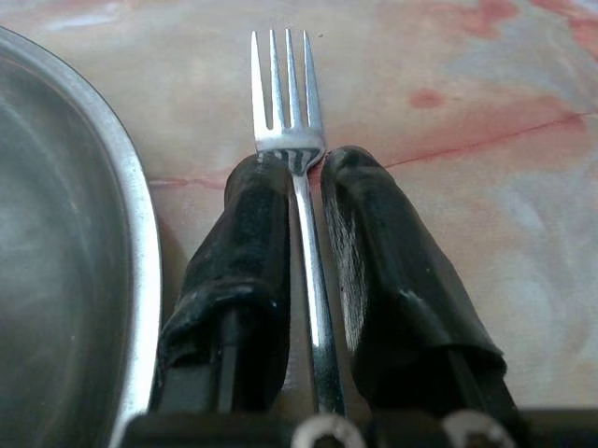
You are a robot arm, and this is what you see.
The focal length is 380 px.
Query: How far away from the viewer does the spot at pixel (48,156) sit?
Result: 9.4 cm
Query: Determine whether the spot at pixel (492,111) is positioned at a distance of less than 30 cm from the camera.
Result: Yes
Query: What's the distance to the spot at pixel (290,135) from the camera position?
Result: 12.7 cm
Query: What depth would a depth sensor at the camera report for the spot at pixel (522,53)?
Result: 15.3 cm
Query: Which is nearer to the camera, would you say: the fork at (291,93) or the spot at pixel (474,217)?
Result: The spot at pixel (474,217)
